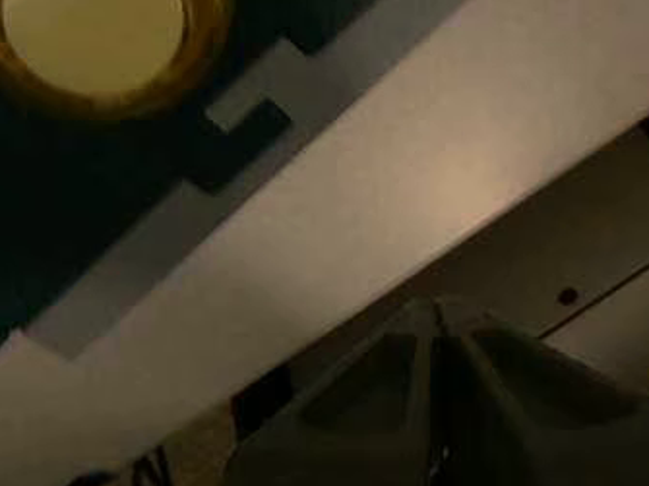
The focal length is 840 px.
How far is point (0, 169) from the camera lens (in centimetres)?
11.2

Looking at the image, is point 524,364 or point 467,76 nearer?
point 524,364

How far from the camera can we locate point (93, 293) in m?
0.13

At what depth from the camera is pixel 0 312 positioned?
0.13 metres

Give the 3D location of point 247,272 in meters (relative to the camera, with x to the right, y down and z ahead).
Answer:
(-0.022, 0.008, 0.245)

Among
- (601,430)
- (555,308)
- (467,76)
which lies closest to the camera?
(601,430)

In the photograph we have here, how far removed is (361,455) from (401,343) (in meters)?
0.03

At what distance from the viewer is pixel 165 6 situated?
95 mm

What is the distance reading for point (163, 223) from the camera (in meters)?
0.12

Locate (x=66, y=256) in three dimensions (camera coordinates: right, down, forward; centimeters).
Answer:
(-3.6, 0.2, 12.2)

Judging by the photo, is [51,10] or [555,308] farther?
[555,308]

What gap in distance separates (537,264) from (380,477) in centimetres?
33.7

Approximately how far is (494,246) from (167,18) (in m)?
0.33

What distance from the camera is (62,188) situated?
4.55 inches

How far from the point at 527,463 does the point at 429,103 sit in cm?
15.3

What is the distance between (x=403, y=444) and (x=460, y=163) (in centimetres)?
16.0

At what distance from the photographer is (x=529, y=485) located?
0.08 metres

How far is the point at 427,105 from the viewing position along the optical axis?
224 mm

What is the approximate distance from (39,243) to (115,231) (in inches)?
0.40

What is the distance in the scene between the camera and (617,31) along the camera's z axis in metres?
0.22

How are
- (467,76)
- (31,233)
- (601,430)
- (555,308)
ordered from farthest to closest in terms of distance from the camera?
(555,308), (467,76), (31,233), (601,430)

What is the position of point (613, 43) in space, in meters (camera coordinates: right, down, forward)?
(0.080, -0.055, 0.224)

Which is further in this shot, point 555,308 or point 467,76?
point 555,308
